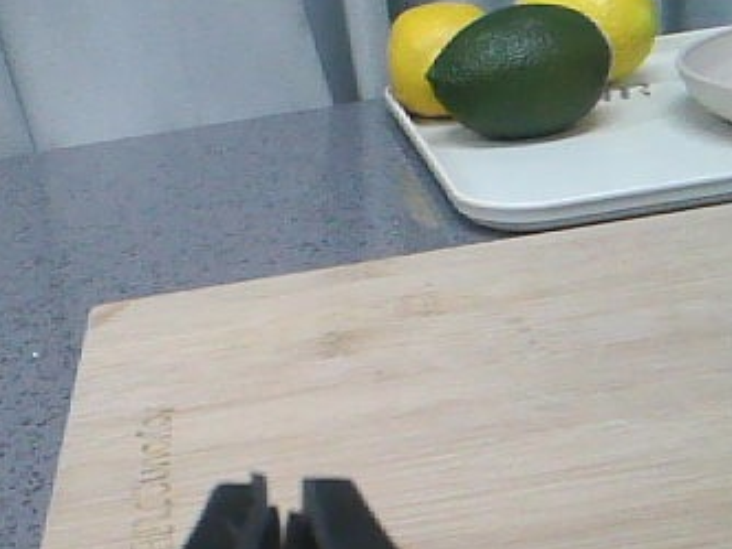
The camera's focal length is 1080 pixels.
Drag the dark green lime horizontally toward the nearest side edge of the frame. Which of its sides is at the front, left or right?
1. right 2. left
1.
Which side edge, left or right, could the dark green lime reach only after the longer sideways trip?
1. right 2. left
2.
